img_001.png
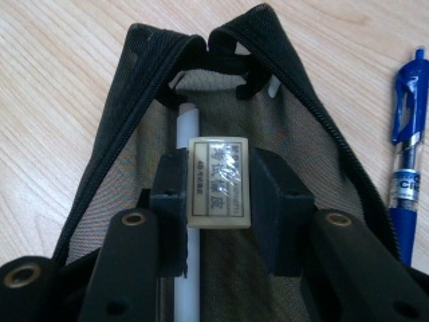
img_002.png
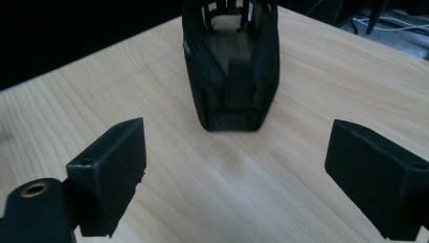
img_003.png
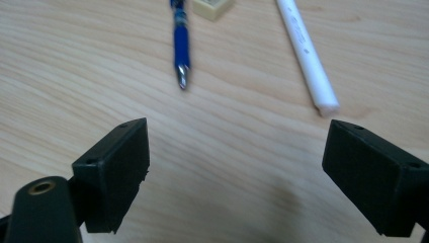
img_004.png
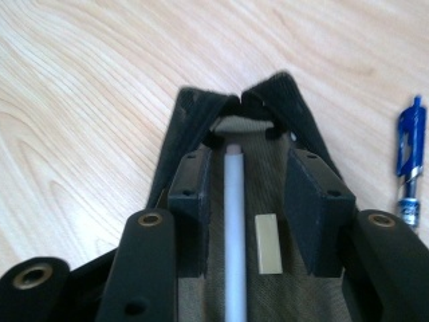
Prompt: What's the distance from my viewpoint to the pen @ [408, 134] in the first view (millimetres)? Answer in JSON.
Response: {"estimate_mm": 161}

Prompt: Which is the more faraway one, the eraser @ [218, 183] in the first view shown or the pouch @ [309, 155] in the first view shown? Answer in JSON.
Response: {"estimate": "pouch"}

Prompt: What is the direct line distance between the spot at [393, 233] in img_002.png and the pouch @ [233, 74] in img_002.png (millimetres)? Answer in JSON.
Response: {"estimate_mm": 120}

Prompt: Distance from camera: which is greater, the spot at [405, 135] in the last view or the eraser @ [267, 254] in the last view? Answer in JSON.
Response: {"estimate": "spot at [405, 135] in the last view"}

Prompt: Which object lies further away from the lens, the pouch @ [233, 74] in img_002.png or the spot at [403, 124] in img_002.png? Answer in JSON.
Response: {"estimate": "spot at [403, 124] in img_002.png"}

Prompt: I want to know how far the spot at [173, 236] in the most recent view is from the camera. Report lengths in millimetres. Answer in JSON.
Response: {"estimate_mm": 67}

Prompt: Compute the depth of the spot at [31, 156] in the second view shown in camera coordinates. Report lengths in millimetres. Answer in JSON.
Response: {"estimate_mm": 204}

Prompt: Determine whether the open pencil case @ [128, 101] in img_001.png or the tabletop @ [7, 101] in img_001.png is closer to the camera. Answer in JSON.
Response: {"estimate": "open pencil case"}

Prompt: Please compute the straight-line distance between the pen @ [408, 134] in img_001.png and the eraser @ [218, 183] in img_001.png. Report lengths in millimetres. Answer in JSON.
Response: {"estimate_mm": 118}

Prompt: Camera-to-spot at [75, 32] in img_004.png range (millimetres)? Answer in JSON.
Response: {"estimate_mm": 266}

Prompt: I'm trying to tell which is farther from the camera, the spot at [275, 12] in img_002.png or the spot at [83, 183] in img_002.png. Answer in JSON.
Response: {"estimate": "spot at [275, 12] in img_002.png"}

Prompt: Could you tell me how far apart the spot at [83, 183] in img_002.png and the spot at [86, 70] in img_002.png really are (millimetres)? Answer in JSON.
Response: {"estimate_mm": 269}

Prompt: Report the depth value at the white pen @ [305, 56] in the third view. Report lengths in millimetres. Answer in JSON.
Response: {"estimate_mm": 152}

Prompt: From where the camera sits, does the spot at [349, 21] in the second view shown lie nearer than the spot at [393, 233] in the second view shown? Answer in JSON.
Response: {"estimate": false}

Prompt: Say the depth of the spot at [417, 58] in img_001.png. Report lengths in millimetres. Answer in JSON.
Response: {"estimate_mm": 174}

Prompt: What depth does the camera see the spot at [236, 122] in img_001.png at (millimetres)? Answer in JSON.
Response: {"estimate_mm": 171}

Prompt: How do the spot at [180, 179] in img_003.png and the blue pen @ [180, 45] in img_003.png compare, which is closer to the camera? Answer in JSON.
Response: {"estimate": "spot at [180, 179] in img_003.png"}

